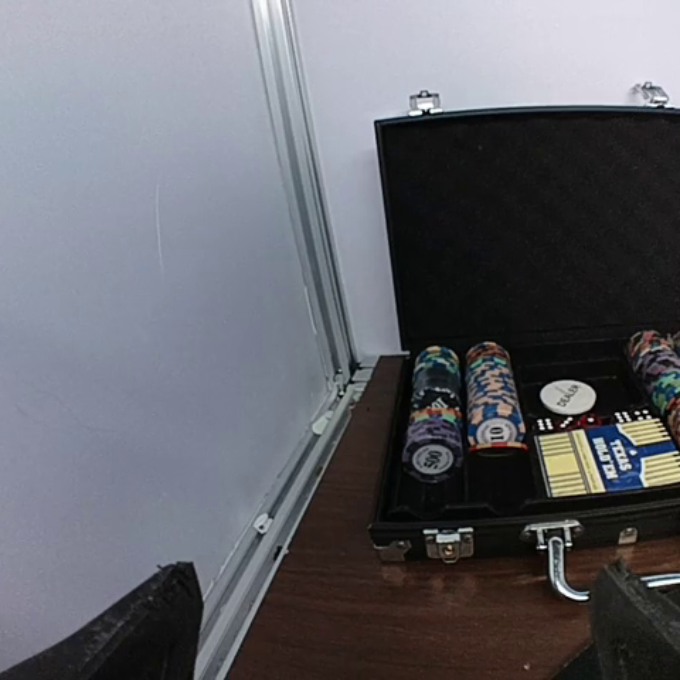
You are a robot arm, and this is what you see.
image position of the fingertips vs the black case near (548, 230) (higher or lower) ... lower
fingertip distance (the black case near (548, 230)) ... 36 cm
